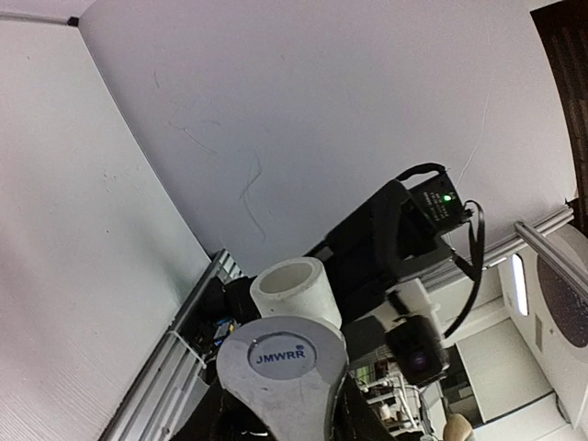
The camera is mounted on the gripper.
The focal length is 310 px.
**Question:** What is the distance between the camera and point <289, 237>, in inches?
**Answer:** Around 29.5 inches.

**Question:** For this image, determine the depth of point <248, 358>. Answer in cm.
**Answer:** I'd say 7.1 centimeters.

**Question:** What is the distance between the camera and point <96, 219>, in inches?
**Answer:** Close to 18.9 inches.

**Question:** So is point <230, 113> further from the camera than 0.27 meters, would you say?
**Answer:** Yep

